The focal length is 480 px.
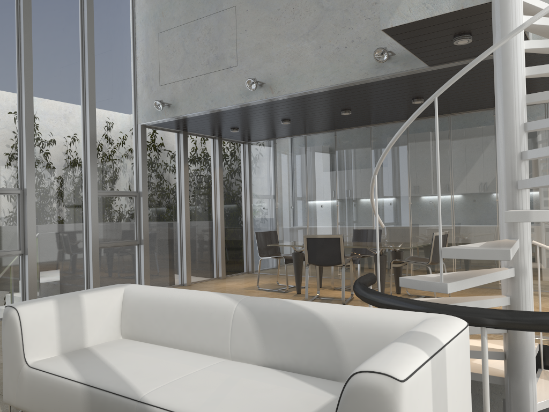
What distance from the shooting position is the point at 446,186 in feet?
24.7

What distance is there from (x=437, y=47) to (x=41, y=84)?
5.02 meters

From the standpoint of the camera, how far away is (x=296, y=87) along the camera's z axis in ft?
19.2

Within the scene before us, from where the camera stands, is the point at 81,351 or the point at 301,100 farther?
the point at 301,100

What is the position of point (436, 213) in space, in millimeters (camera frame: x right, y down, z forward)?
(2587, 124, 7610)

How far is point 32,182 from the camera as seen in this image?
610 cm

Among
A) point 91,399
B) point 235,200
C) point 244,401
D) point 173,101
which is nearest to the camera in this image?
point 244,401

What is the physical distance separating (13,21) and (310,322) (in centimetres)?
581

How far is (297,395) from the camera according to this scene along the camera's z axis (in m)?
2.18

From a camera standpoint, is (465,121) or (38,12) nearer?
(38,12)

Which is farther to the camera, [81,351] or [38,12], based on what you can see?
[38,12]

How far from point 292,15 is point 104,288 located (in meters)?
4.10

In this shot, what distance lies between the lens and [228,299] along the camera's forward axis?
2.93 m

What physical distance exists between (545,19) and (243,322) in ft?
10.0

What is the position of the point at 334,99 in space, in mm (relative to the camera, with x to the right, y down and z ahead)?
(793, -1400, 6253)

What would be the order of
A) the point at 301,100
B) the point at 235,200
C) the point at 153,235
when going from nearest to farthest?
1. the point at 301,100
2. the point at 153,235
3. the point at 235,200

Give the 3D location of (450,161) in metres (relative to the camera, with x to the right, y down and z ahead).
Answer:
(2.78, -0.71, 7.49)

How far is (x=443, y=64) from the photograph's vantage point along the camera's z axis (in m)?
4.83

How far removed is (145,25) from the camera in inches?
294

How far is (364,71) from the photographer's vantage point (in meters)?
5.34

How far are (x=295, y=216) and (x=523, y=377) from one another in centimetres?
611

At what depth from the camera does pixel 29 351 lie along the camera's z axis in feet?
9.35

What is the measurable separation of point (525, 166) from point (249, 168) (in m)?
6.90
